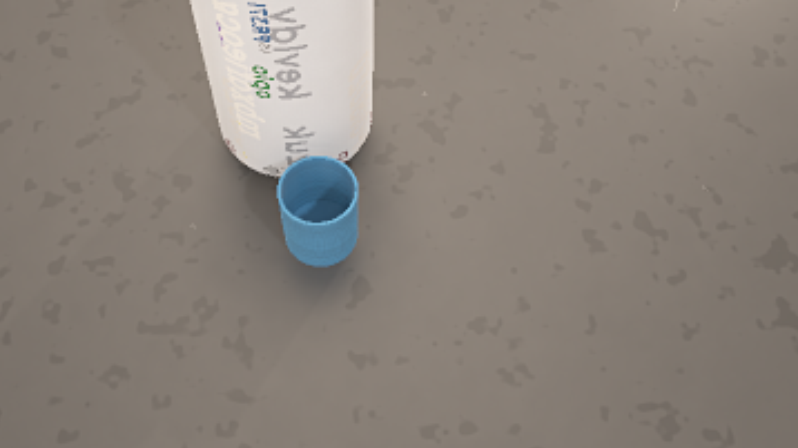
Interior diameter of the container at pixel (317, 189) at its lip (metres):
0.03 m
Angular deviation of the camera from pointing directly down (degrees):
28°
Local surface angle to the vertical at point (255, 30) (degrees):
0°
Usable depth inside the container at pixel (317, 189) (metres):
0.03 m
